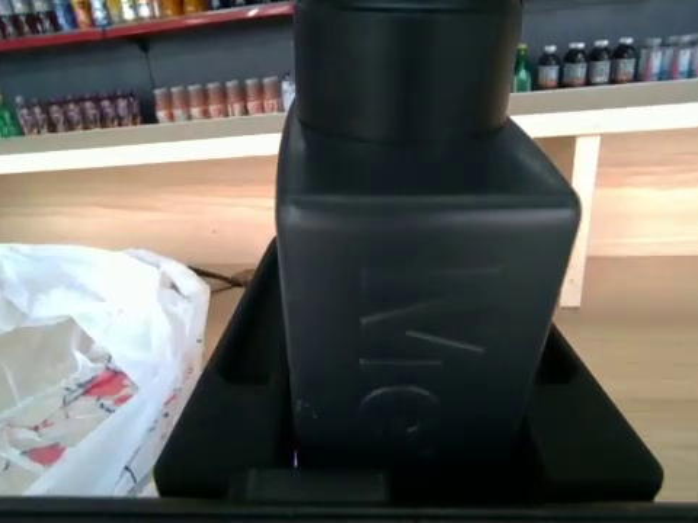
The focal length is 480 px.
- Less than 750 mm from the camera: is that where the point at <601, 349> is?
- yes
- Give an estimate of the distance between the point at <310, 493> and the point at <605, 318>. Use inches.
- 17.1 in
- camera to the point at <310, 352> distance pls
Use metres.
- 0.064 m
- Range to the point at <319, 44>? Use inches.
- 2.5 in
